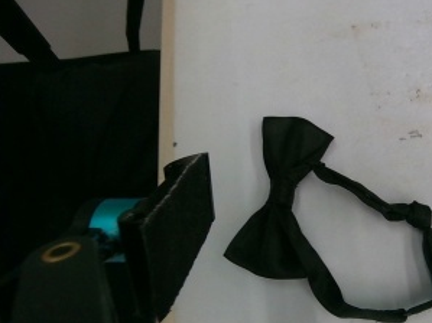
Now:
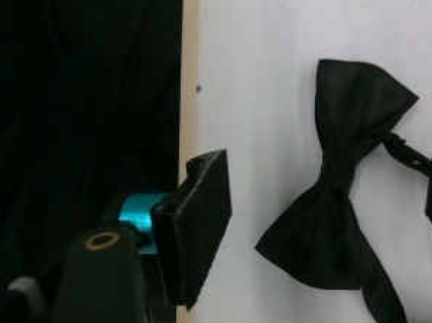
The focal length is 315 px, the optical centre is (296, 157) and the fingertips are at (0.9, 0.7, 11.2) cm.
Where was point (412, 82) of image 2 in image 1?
[330, 128]
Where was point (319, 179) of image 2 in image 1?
[268, 198]
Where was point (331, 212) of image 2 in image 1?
[279, 221]
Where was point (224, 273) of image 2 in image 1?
[199, 283]
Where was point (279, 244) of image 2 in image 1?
[242, 249]
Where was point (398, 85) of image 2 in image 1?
[319, 130]
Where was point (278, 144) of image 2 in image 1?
[236, 179]
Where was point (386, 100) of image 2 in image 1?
[312, 140]
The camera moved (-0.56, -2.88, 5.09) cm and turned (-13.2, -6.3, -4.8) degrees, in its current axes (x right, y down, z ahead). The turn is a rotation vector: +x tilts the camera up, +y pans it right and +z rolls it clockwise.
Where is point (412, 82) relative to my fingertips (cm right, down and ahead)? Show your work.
Match in image 1: (330, 128)
Lens distortion: small
With the camera's turn undone = (330, 128) rotated by (13.2, 6.3, 4.8) degrees = (374, 55)
Parallax in x = 374 − 412 = -38 px
Pixels from centre = 374 − 296 = 78 px
Depth = (focal length × move right − pixels from centre × move ahead) ÷ parallax = (315 × (-0.56) − 78 × 5.09) ÷ (-38) = (-176.4 − 397.02) ÷ (-38) = -573.42 ÷ (-38) = 15.1 cm
Right of the camera = (x − centre x) × depth ÷ focal length = (412 − 296) × 15.1 ÷ 315 = 5.6 cm
Down from the camera = (y − centre y) × depth ÷ focal length = (82 − 157) × 15.1 ÷ 315 = -3.6 cm
From the fingertips = (right, down, depth) − fingertips = (5.6, -3.6, 15.1) − (0.9, 0.7, 11.2) = (4.7, -4.3, 3.9) cm
Would the fingertips close on that exact spot? no
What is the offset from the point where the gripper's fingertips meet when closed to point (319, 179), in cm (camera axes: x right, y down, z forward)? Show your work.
Match in image 1: (268, 198)
Lens distortion: small
With the camera's turn undone = (268, 198) rotated by (13.2, 6.3, 4.8) degrees = (303, 124)
Parallax in y = 124 − 179 = -55 px
Pixels from centre = 124 − 157 = -33 px
Depth = (focal length × move down − pixels from centre × move ahead) ÷ parallax = (315 × (-2.88) − (-33) × 5.09) ÷ (-55) = (-907.2 − (-167.97)) ÷ (-55) = -739.23 ÷ (-55) = 13.4 cm
Right of the camera = (x − centre x) × depth ÷ focal length = (319 − 296) × 13.4 ÷ 315 = 1.0 cm
Down from the camera = (y − centre y) × depth ÷ focal length = (179 − 157) × 13.4 ÷ 315 = 0.9 cm
From the fingertips = (right, down, depth) − fingertips = (1.0, 0.9, 13.4) − (0.9, 0.7, 11.2) = (0.1, 0.2, 2.2) cm
Would the fingertips close on that exact spot? no
